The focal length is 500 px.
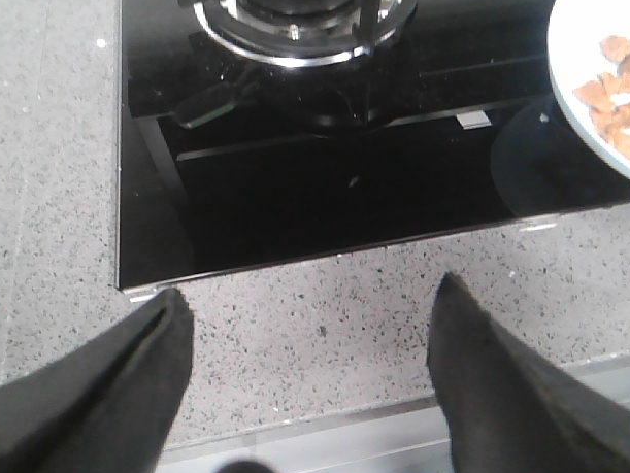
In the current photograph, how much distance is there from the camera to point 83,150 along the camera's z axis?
1.113 ft

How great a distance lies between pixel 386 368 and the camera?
265 millimetres

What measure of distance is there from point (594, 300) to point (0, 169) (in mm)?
371

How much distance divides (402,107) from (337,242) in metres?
0.115

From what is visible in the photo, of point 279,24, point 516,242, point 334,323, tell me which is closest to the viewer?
point 334,323

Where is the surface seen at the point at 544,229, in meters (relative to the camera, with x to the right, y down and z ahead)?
(0.137, -0.004, 0.301)

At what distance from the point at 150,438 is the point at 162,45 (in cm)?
35.3

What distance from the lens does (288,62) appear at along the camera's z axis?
0.364 metres

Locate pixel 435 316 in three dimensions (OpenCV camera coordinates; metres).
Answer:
(0.028, 0.018, 0.117)

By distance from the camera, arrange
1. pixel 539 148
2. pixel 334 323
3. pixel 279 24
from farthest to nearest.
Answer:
1. pixel 279 24
2. pixel 539 148
3. pixel 334 323

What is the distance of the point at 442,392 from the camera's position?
0.109 metres

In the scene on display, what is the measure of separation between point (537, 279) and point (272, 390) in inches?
6.24

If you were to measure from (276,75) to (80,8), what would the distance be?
0.602 feet

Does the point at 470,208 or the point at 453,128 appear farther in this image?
the point at 453,128

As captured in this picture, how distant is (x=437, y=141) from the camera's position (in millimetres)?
332

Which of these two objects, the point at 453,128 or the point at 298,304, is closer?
the point at 298,304

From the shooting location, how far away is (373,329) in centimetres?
27.5

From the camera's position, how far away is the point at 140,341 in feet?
0.295

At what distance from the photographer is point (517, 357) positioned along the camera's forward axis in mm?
85

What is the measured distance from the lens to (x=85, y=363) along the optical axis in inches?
3.16

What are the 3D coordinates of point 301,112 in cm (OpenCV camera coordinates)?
(-0.9, -8.6, 34.7)

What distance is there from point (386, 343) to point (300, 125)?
0.158m

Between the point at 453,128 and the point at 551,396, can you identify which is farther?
the point at 453,128
